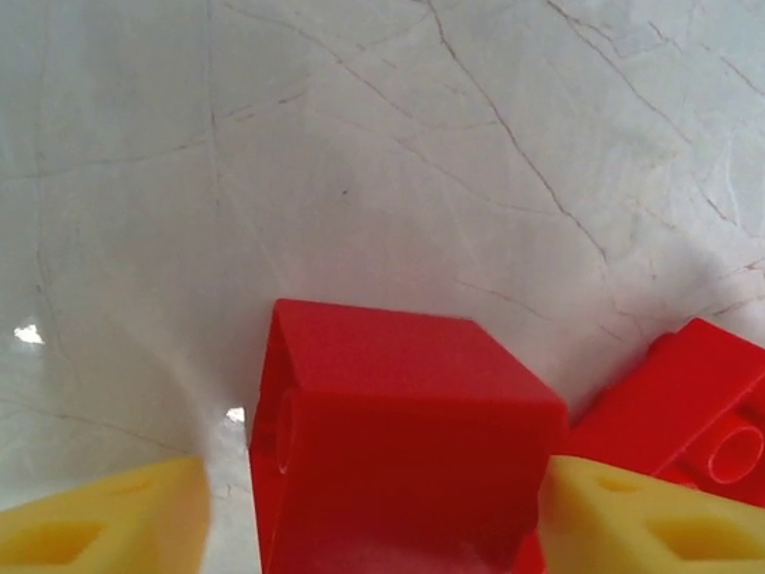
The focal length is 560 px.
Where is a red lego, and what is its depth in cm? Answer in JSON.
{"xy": [405, 437], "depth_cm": 7.3}
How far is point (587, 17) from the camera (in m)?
0.094
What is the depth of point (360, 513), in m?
0.075
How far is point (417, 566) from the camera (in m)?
0.081
